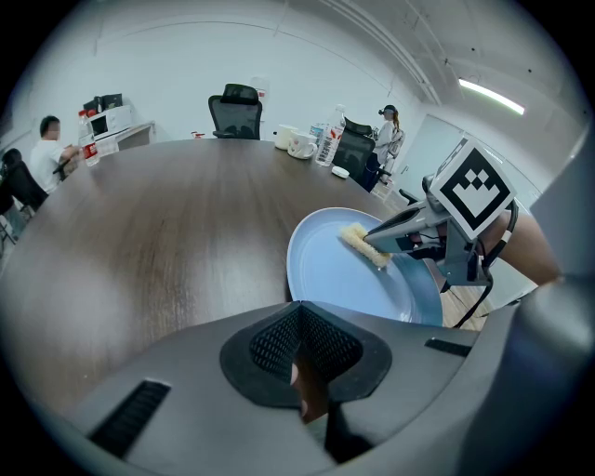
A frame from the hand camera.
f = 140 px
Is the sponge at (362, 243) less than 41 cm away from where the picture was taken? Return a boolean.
true
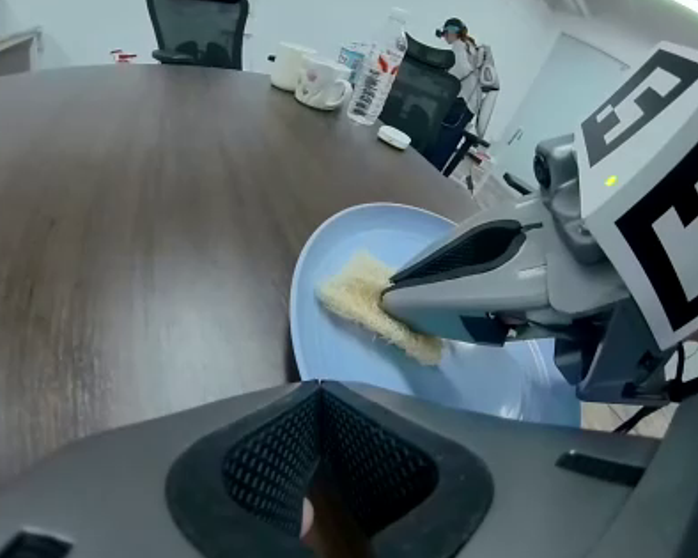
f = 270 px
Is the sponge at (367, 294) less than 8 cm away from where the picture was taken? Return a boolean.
false
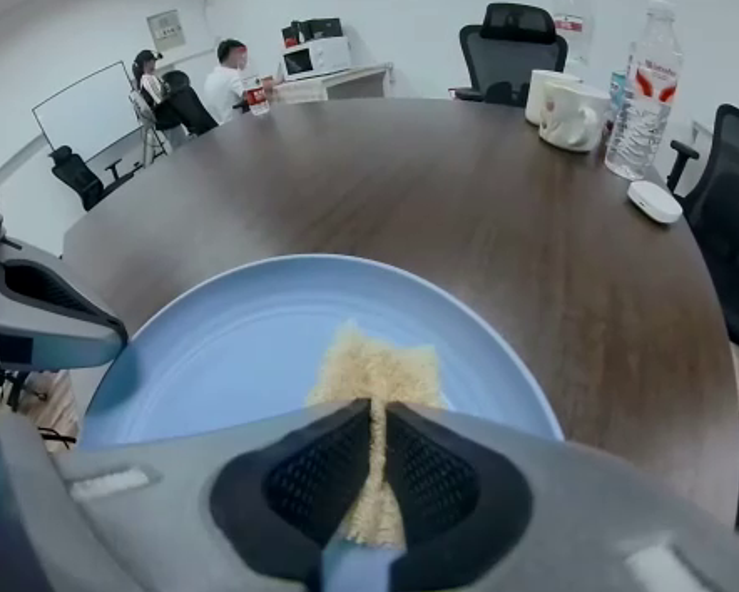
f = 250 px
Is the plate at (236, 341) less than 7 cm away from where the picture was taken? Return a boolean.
false
